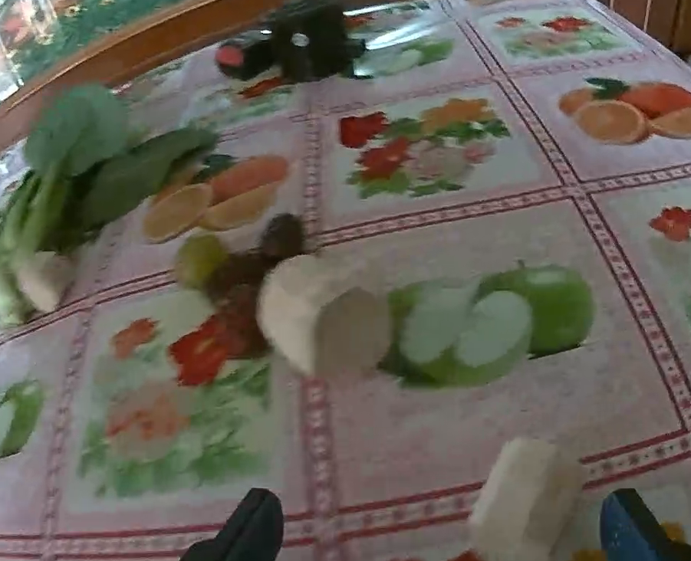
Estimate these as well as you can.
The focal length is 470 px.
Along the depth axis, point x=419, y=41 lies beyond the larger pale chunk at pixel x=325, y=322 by 8.0 inches.
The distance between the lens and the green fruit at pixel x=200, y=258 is 7.7 inches.
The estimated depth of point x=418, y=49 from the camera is 13.1 inches.
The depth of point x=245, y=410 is 6.3 inches.
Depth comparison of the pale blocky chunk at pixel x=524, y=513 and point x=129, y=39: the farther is point x=129, y=39.
